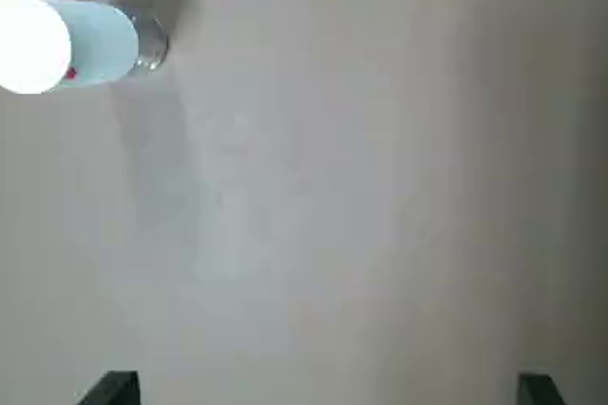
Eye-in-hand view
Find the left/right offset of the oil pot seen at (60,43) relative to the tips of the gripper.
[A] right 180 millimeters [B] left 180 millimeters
[B]
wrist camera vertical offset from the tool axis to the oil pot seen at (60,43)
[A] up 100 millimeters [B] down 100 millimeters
[A]
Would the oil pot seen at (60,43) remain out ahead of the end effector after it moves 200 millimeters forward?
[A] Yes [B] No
[A]
